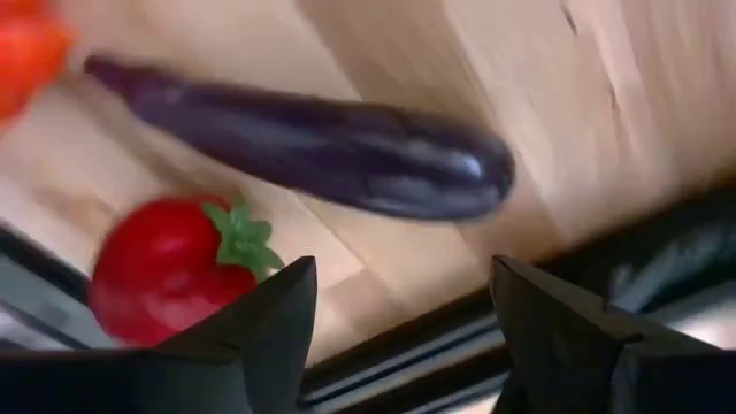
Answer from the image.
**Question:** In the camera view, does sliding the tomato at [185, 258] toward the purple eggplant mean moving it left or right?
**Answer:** right

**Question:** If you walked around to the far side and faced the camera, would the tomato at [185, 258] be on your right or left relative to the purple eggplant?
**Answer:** right

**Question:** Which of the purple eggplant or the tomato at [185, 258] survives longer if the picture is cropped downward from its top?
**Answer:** the tomato

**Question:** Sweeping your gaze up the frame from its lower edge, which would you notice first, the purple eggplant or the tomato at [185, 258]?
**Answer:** the tomato

